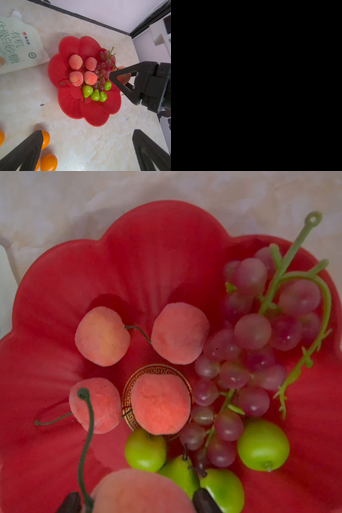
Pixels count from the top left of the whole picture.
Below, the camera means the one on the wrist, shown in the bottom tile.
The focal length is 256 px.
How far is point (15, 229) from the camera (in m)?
0.251
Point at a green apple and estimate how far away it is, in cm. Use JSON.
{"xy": [262, 445], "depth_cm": 15.7}
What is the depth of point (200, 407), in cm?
18.4
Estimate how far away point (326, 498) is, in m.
0.144
